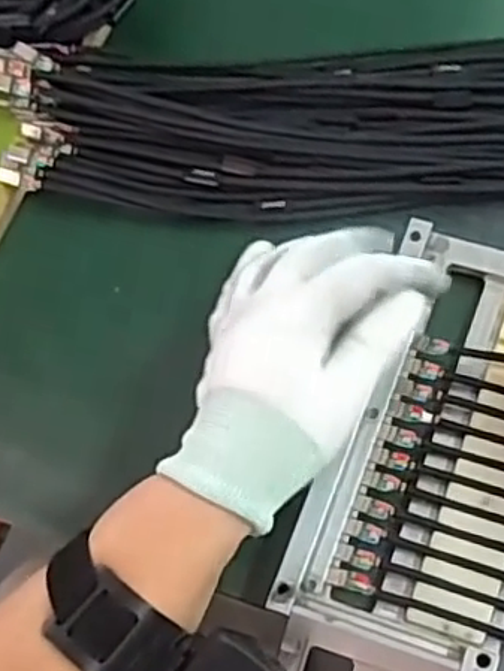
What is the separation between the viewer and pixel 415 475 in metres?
0.393

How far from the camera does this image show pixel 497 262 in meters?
0.436

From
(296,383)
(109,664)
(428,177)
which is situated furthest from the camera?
(428,177)

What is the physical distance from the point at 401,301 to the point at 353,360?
0.035m

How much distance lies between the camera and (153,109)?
0.497m

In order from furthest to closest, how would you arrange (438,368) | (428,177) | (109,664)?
(428,177), (438,368), (109,664)

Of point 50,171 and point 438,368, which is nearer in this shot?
point 438,368

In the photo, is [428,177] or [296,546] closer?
[296,546]

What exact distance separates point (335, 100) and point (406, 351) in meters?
0.152

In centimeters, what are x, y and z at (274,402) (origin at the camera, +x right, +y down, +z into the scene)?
(0.9, 2.8, 36.0)

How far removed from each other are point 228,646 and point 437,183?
0.262 meters

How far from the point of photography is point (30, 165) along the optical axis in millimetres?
484

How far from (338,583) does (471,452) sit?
0.085 m

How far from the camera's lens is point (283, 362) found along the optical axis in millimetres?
369

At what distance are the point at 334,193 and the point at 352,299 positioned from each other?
10.9 centimetres

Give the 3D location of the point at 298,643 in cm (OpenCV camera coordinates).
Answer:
(2.0, 13.1, 36.2)

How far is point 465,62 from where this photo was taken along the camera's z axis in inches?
19.76

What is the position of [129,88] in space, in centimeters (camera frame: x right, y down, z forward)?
(-6.4, -12.7, 50.0)

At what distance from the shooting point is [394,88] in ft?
1.617

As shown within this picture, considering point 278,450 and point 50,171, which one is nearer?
point 278,450

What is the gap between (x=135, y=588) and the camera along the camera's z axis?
1.107ft

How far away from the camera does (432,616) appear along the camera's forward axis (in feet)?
1.191
